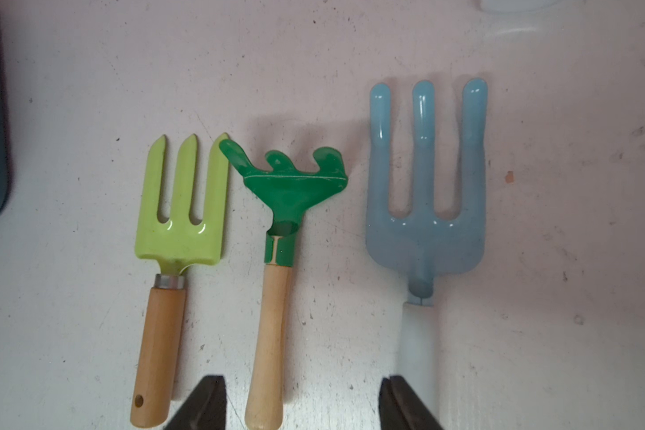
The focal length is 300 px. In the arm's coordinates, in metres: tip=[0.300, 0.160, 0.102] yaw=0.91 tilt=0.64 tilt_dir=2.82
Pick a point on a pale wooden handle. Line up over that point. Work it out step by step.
Pale wooden handle: pixel (164, 316)
Where the gripper would land: (348, 333)
Offset right in the picture: about -0.117 m
Offset up in the picture: about 0.008 m
Picture right, in the arm's axes = (cos(yaw), sin(yaw)) = (cos(0.91), sin(0.91)) = (0.614, 0.790)
Picture up, in the arm's axes = (-sin(yaw), cos(yaw)) = (-0.790, 0.614)
Move = offset right * picture right + offset up * picture up = -0.117 * (0.614, 0.790) + 0.008 * (-0.790, 0.614) = (-0.078, -0.088) m
Target = tip + move = (0.300, 0.160) + (-0.078, -0.088) = (0.222, 0.072) m
Distance to move = sqrt((-0.078)^2 + (-0.088)^2) = 0.118 m
Lined up before the move (within 0.02 m)? 0.118 >= 0.02, so no
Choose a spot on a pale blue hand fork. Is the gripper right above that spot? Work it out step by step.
Pale blue hand fork: pixel (425, 245)
Where the gripper would land: (348, 333)
Offset right in the picture: about 0.045 m
Offset up in the picture: about 0.049 m
Picture right, in the arm's axes = (cos(yaw), sin(yaw)) = (cos(0.91), sin(0.91)) = (0.614, 0.790)
Picture up, in the arm's axes = (-sin(yaw), cos(yaw)) = (-0.790, 0.614)
Move = offset right * picture right + offset up * picture up = 0.045 * (0.614, 0.790) + 0.049 * (-0.790, 0.614) = (-0.011, 0.066) m
Target = tip + move = (0.300, 0.160) + (-0.011, 0.066) = (0.289, 0.226) m
Distance to move = sqrt((-0.011)^2 + 0.066^2) = 0.067 m
Lined up (within 0.02 m)? 0.067 >= 0.02, so no
